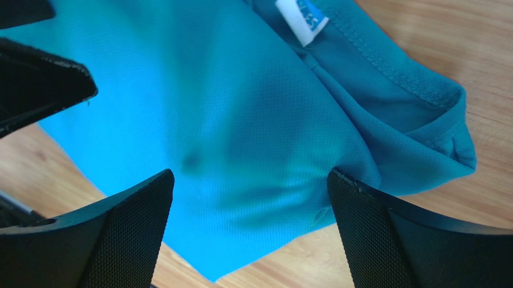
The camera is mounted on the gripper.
The camera sees the teal shirt seen at <230, 106> at a depth of 13.6 centimetres.
Compared with the fingertips, the teal shirt seen at <230, 106> sits off to the side by 1.1 centimetres to the left.
